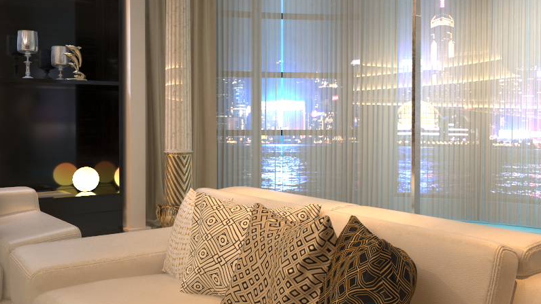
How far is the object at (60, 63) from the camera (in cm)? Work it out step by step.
Opposite edges: (60, 45), (59, 78)
Real span ≈ 28.7 cm
Span in pixels = √((60 − 59)² + (78 − 45)²) = 33 px
Focal length ≈ 600 px
Depth = focal length × real span / span in pixels = 600 × 28.7 / 33 = 521.8 cm
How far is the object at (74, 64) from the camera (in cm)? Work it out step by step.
Opposite edges: (73, 45), (76, 79)
Real span ≈ 28.8 cm
Span in pixels = √((76 − 73)² + (79 − 45)²) = 34 px
Depth = focal length × real span / span in pixels = 600 × 28.8 / 34 = 508.2 cm
